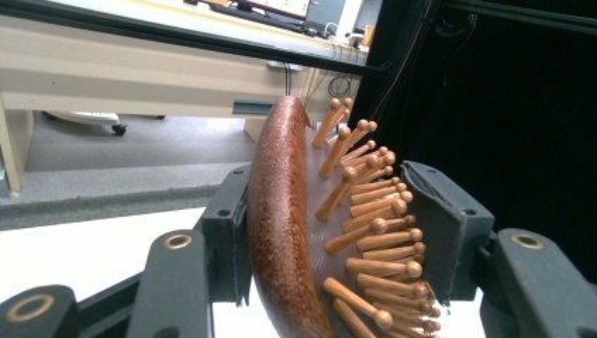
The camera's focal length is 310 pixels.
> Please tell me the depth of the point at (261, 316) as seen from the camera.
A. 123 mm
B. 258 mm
B
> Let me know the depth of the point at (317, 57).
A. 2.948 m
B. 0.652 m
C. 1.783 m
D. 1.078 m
D
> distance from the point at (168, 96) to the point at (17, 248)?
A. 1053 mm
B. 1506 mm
A
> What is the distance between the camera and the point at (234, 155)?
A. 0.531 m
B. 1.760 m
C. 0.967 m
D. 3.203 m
B
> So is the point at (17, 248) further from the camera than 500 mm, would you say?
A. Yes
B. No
B
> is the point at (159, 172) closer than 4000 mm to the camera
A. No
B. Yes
B
